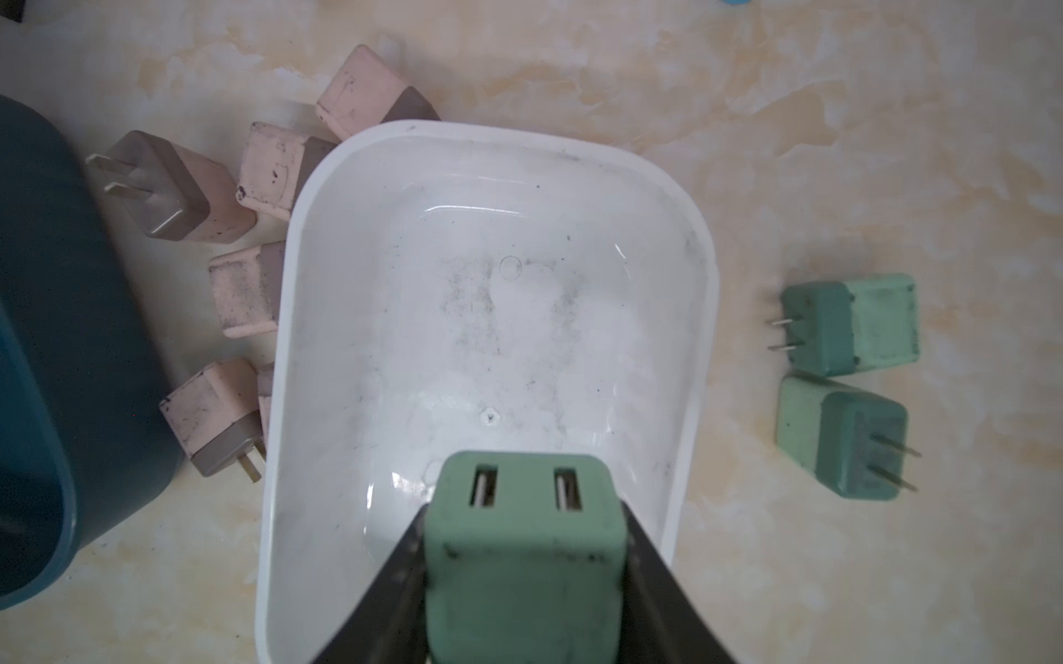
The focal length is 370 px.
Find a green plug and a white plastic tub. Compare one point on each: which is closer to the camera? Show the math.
Green plug: pixel (843, 427), depth ≈ 16.1 cm
White plastic tub: pixel (500, 296), depth ≈ 20.6 cm
Compare the depths: 16.1 < 20.6
Closer: green plug
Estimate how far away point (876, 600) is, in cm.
20.9
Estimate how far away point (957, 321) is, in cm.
19.6
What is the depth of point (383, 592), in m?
0.067
